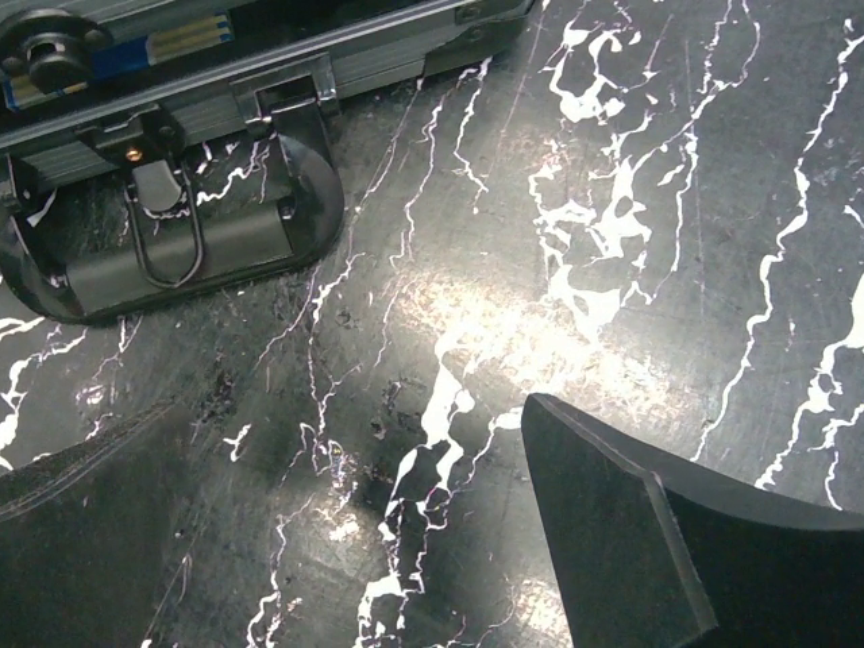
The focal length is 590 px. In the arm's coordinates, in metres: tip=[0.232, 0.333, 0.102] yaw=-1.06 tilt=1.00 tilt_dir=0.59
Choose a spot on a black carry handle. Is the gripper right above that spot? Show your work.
Black carry handle: at (255, 243)
Spot straight below the gripper: (383, 404)
Offset right in the image ≈ -0.046 m
Offset up in the image ≈ 0.061 m
Image right, in the arm's axes = (cos(yaw), sin(yaw)) = (cos(-1.06), sin(-1.06)) = (0.489, -0.872)
Image up, in the arm's axes = (-sin(yaw), cos(yaw)) = (0.872, 0.489)
Move = offset right · image right + offset up · image up = -0.046 · (0.489, -0.872) + 0.061 · (0.872, 0.489) = (0.031, 0.070) m
Target = tip + move = (0.232, 0.333) + (0.031, 0.070) = (0.263, 0.403) m
Distance to move = √(0.031² + 0.070²) = 0.077 m
Lined up (within 0.02 m)? 0.077 ≥ 0.02, so no
